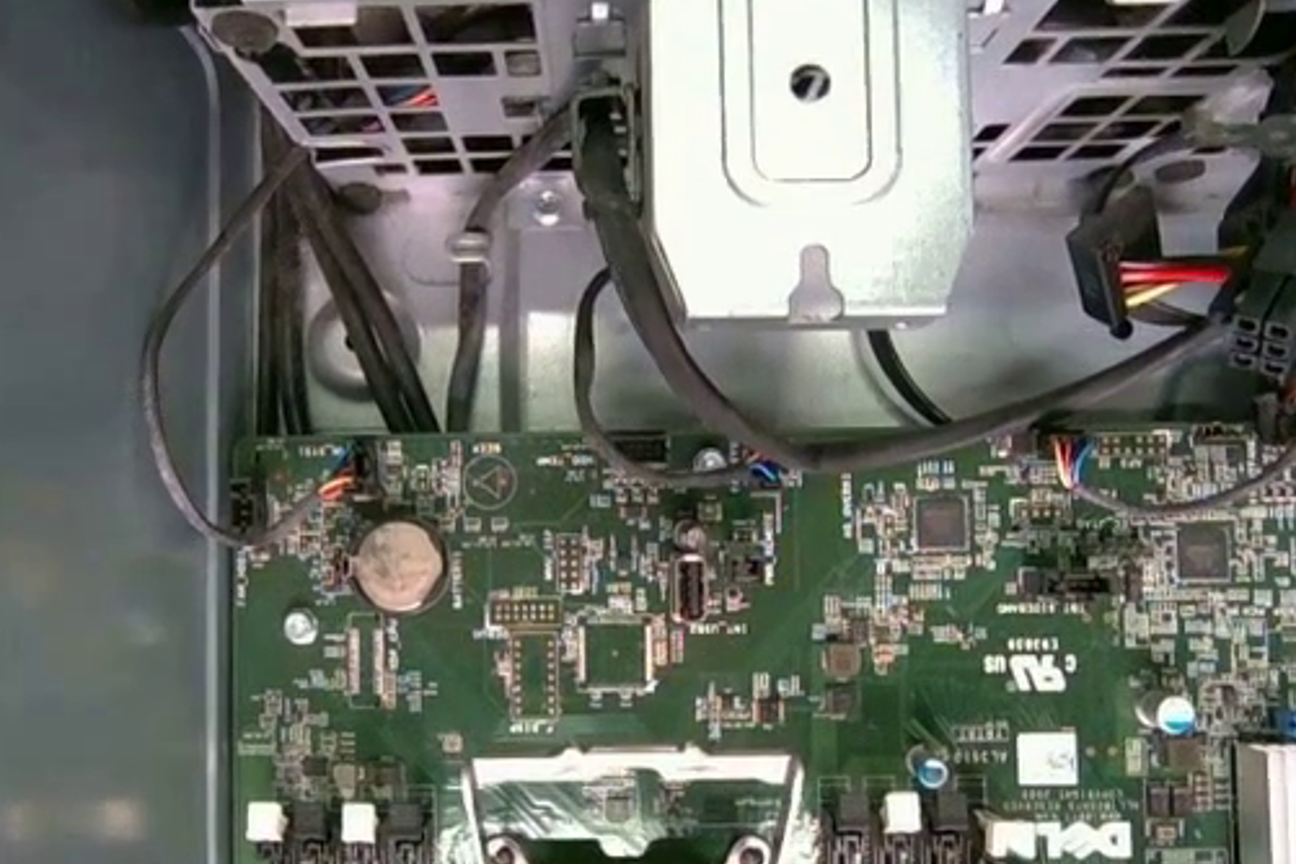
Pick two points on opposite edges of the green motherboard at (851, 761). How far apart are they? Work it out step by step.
Real size ≈ 22.8 cm
Opposite edges: (233, 758), (1242, 763)
Size in pixels = √((1242 − 233)² + (763 − 758)²) = 1009 px
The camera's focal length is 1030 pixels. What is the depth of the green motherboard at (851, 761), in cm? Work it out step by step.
Depth = focal length × real size ÷ size in pixels = 1030 × 22.8 ÷ 1009 = 23.3 cm
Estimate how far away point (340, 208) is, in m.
0.256
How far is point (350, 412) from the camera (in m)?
0.255
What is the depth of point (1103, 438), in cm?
23.1
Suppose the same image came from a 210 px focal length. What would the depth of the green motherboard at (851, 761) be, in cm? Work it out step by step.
Depth = focal length × real size ÷ size in pixels = 210 × 22.8 ÷ 1009 = 4.7 cm
